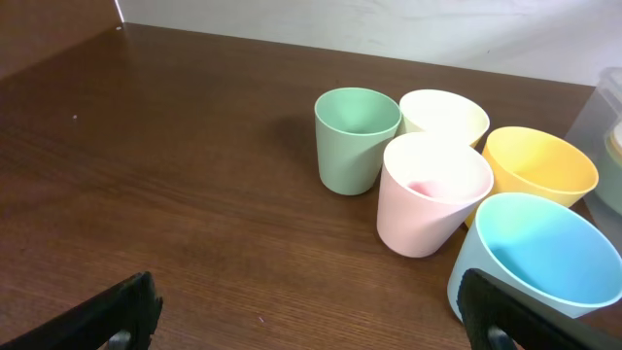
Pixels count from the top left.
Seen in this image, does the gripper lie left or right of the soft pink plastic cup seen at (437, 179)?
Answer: Left
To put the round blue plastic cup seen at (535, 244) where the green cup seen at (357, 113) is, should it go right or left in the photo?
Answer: Left
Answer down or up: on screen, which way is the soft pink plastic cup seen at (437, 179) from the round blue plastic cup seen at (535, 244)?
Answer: Up
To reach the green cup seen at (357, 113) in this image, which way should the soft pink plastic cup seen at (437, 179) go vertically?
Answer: Up
